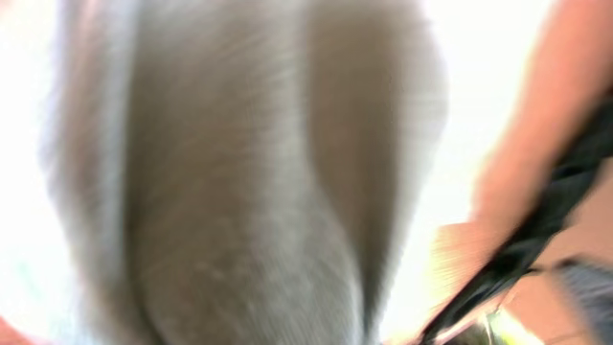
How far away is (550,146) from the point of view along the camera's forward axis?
0.371 metres

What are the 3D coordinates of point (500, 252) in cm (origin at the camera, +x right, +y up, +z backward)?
(30.8, -12.6, -49.1)

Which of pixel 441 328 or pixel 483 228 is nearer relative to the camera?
pixel 483 228

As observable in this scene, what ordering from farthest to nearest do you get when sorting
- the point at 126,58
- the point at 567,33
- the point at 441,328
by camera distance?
the point at 441,328, the point at 567,33, the point at 126,58

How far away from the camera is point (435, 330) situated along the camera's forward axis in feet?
1.639

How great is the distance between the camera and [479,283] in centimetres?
50.6

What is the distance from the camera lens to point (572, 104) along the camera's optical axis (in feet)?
1.115

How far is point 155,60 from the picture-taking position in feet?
0.314

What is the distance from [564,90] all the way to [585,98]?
77 millimetres

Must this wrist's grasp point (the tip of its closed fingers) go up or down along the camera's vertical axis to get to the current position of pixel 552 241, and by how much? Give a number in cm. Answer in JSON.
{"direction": "down", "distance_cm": 9.3}

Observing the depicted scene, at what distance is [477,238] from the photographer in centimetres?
38.9

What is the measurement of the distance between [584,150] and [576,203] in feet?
0.374

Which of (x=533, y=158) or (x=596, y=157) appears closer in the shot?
(x=533, y=158)

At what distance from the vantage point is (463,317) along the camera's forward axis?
0.547 metres

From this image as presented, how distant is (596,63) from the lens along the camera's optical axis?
317 mm

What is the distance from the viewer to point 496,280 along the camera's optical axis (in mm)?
525

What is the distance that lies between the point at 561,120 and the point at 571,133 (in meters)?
0.063

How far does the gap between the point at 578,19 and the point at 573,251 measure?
476 millimetres

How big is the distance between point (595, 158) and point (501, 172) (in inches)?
8.88

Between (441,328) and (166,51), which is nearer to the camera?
(166,51)

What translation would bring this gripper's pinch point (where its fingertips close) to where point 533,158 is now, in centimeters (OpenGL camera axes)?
(26.3, 5.1, -26.3)

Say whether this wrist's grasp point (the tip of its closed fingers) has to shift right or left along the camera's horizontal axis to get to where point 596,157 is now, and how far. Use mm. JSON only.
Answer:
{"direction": "right", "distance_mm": 404}

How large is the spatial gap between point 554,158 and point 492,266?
20.1 cm

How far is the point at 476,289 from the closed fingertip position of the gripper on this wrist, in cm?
52.2

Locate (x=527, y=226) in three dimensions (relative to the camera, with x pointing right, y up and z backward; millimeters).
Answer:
(351, -85, -491)

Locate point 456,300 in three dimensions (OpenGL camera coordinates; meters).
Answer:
(0.235, -0.200, -0.486)

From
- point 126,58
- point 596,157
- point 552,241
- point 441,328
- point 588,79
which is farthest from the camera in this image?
point 552,241
